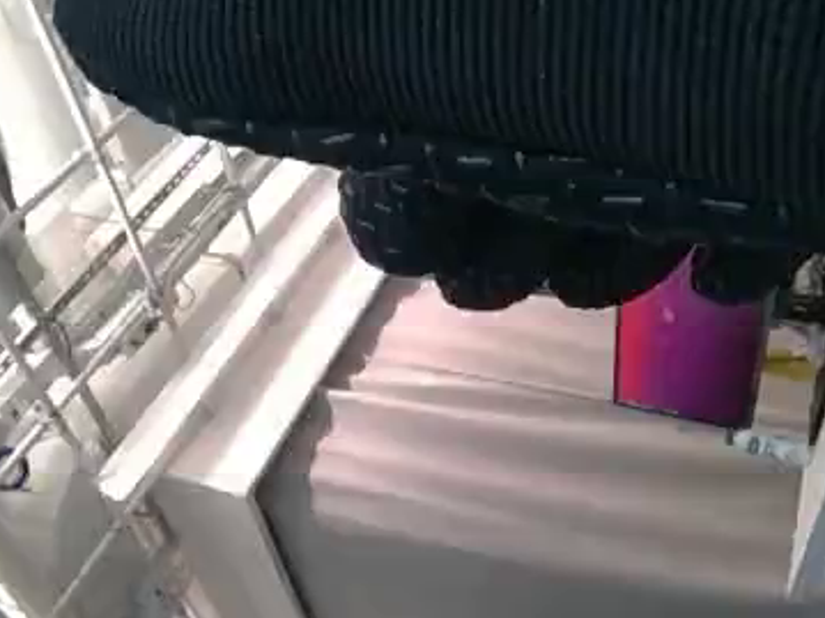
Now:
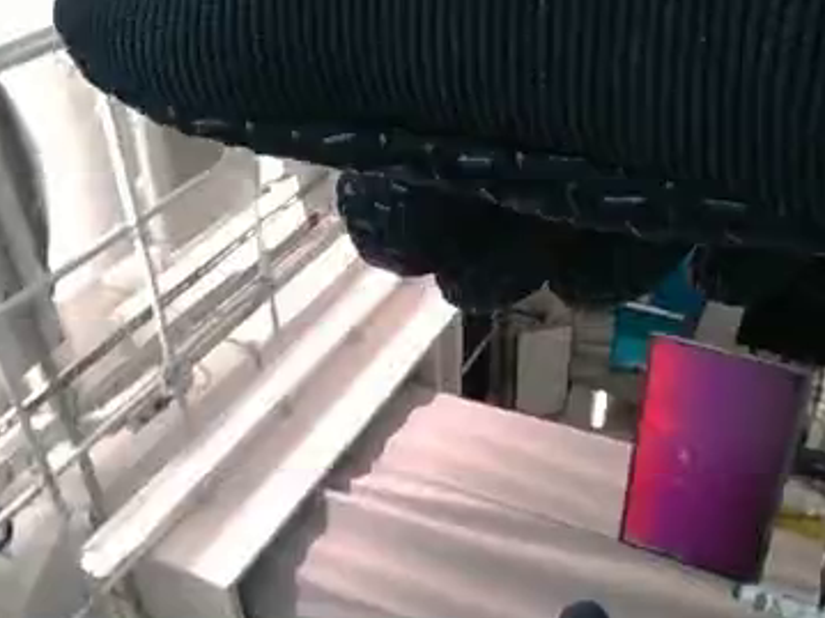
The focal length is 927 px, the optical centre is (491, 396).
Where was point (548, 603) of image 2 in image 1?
[555, 471]
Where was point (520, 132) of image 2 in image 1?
on the gripper
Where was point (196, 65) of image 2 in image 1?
on the gripper
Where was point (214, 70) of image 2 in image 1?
on the gripper
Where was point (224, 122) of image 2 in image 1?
on the gripper
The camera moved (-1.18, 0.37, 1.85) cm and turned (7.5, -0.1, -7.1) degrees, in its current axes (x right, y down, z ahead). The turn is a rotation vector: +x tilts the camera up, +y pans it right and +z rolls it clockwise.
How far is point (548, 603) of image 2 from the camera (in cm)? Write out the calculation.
Match in image 1: (555, 471)
Lens distortion: small
Without the rotation = (555, 471) rotated by (-7.5, 0.1, 7.1) degrees = (540, 603)
Disparity in x = 540 − 548 = -8 px, too small to triangulate
Estimated depth ≈ 174.1 cm
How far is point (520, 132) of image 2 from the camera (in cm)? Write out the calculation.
Match in image 1: it moves with the camera, so can't triangulate
Estimated depth ≈ 7.0 cm
